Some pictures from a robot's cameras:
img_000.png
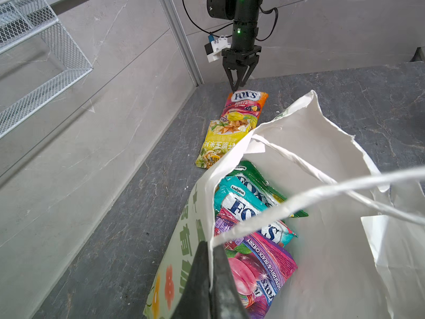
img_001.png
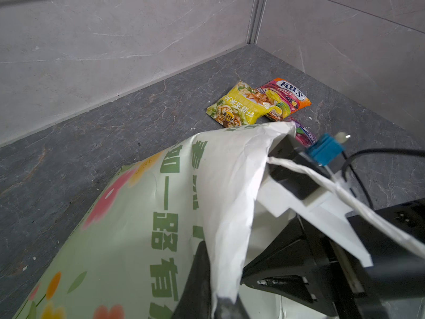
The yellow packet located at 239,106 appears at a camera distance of 441 millimeters.
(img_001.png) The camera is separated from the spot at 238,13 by 629 millimeters.
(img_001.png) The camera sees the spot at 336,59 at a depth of 589 millimeters.
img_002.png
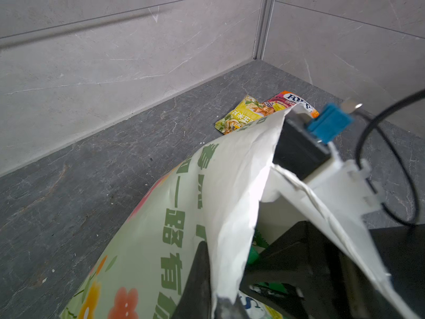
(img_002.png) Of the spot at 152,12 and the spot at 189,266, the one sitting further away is the spot at 152,12.
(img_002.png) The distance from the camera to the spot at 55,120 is 431 millimeters.
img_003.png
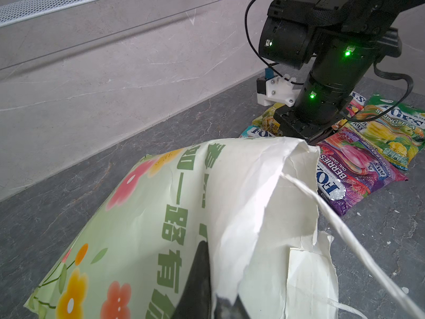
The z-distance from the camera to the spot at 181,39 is 468 millimeters.
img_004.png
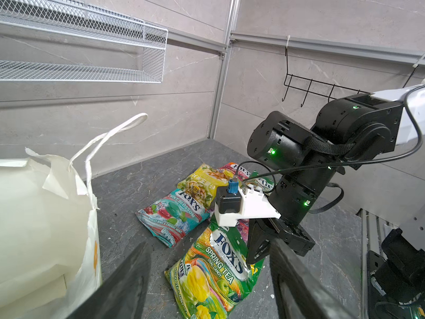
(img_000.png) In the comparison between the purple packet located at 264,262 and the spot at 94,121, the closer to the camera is the purple packet located at 264,262.
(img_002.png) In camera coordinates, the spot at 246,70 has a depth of 689 millimeters.
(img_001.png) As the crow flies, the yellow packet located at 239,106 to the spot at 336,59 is 420 millimeters.
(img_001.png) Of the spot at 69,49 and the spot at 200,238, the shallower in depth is the spot at 200,238.
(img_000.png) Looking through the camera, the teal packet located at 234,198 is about 228 millimeters away.
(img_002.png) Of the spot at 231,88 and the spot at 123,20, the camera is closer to the spot at 123,20.
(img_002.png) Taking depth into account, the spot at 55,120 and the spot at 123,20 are 281 millimeters apart.
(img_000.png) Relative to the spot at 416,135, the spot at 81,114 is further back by 108 millimeters.
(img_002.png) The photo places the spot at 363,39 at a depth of 519 millimeters.
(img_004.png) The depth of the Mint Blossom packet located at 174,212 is 461 millimeters.
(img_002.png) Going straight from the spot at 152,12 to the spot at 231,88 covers 303 millimeters.
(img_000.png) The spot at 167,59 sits 674 millimeters from the camera.
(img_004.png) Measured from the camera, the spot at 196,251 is 353 millimeters away.
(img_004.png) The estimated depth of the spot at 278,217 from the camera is 271 millimeters.
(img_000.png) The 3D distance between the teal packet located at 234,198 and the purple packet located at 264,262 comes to 75 millimeters.
